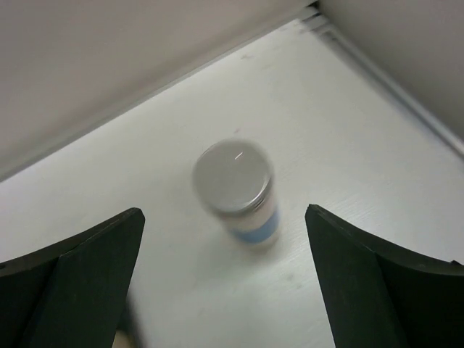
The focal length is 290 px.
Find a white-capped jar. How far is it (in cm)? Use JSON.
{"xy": [233, 173], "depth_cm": 20.3}
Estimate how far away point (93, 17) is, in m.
0.35
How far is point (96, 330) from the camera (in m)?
0.10
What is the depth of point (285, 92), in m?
0.41
